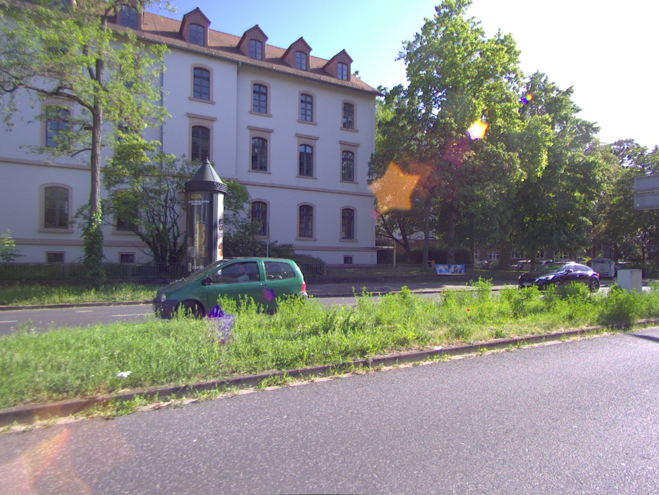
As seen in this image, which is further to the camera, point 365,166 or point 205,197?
point 365,166

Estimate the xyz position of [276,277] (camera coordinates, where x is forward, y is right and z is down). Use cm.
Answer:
(926, -121, 67)

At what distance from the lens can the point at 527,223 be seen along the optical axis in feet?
108

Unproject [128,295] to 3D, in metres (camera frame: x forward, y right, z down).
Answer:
(14.27, -7.14, 1.63)

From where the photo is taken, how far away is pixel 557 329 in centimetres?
740

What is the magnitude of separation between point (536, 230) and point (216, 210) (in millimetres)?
26368

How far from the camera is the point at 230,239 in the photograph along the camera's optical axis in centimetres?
2253

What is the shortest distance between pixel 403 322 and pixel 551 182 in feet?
97.7

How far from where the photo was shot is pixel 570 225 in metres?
33.2

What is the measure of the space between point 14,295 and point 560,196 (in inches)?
1363

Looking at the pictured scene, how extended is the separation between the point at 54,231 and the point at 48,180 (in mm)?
2589

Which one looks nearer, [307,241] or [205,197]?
[205,197]

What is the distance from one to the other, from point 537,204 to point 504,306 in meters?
26.6

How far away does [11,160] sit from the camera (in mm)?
20644

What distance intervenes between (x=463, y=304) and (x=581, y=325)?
7.05 feet

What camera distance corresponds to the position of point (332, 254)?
29.6 metres

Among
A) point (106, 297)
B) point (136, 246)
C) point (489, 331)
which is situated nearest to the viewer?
point (489, 331)

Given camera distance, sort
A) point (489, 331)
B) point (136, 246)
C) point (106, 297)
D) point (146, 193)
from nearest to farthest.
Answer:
point (489, 331), point (106, 297), point (146, 193), point (136, 246)

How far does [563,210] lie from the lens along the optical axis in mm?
31978

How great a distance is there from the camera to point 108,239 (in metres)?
22.6

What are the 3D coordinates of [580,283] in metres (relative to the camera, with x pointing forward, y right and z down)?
(12.98, 7.93, 1.10)

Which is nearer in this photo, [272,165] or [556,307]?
[556,307]

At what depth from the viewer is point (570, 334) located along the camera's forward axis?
7.38m
